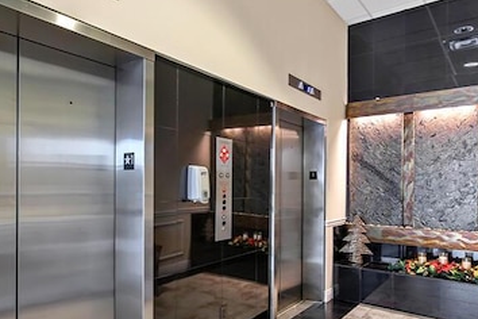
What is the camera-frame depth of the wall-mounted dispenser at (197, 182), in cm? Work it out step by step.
Edge pixels: (198, 165), (196, 202)
Real span parallel to the image plane ≈ 29.1 cm
Span in pixels = sqrt((198 - 196)^2 + (202 - 165)^2) = 37 px
Focal length ≈ 350 px
Distance from the camera = focal length * real span / span in pixels = 350 * 29.1 / 37 = 275.3 cm
